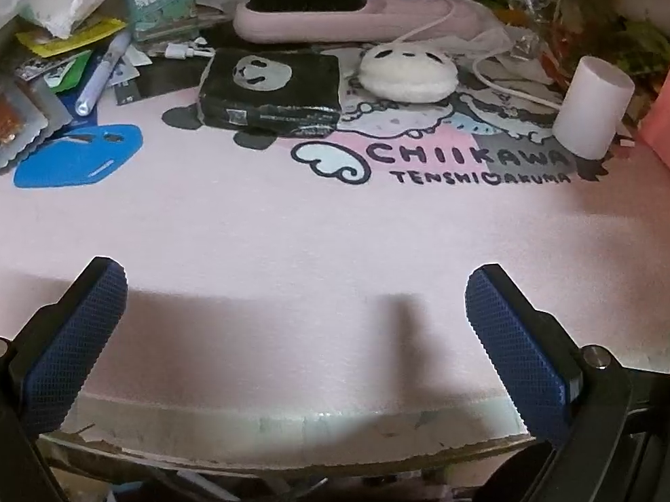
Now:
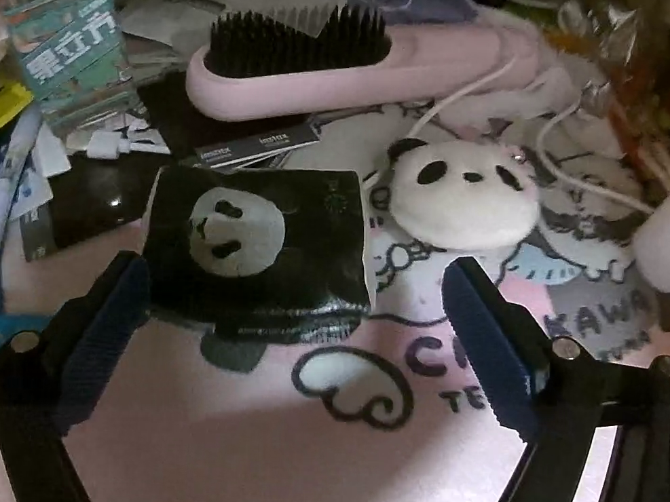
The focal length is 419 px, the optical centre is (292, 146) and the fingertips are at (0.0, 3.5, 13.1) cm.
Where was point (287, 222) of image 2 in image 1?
[293, 70]
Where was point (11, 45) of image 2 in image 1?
out of view
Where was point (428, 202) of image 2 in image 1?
[380, 65]
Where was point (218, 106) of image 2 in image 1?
[253, 31]
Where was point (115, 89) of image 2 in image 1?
[185, 22]
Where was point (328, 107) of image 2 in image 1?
[325, 39]
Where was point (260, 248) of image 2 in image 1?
[276, 80]
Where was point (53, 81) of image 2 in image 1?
[148, 9]
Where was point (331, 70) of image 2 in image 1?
[326, 12]
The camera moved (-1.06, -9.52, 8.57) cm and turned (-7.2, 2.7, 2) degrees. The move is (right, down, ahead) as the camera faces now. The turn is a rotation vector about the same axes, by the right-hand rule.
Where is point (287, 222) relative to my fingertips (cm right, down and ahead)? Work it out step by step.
In image 1: (293, 70)
Lens distortion: small
With the camera's turn undone = (293, 70) rotated by (7.2, -2.7, -2) degrees = (269, 14)
Parallax in y = 14 - 222 = -208 px
Pixels from centre = 14 - 146 = -132 px
Depth = (focal length × move down - pixels from centre × move ahead) / parallax = (419 × (-9.52) - (-132) × 8.57) / (-208) = (-3988.88 - (-1131.24)) / (-208) = -2857.64 / (-208) = 13.7 cm
Right of the camera = (x - centre x) × depth / focal length = (287 - 292) × 13.7 / 419 = -0.2 cm
Down from the camera = (y - centre y) × depth / focal length = (222 - 146) × 13.7 / 419 = 2.5 cm
Offset = (right, down, depth) - fingertips = (-0.2, 2.5, 13.7) - (0.0, 3.5, 13.1) = (-0.2, -1.0, 0.6) cm
Would the fingertips close on that exact spot? maybe
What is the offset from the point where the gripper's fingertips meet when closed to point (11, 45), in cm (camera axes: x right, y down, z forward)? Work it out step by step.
In image 1: out of view, so can't triangulate
Depth ≈ 14.5 cm
Right of the camera ≈ -11.9 cm
Down from the camera ≈ -4.3 cm
Offset = (right, down, depth) - fingertips = (-11.9, -4.3, 14.5) - (0.0, 3.5, 13.1) = (-11.9, -7.8, 1.4) cm
Would the fingertips close on that exact spot? no
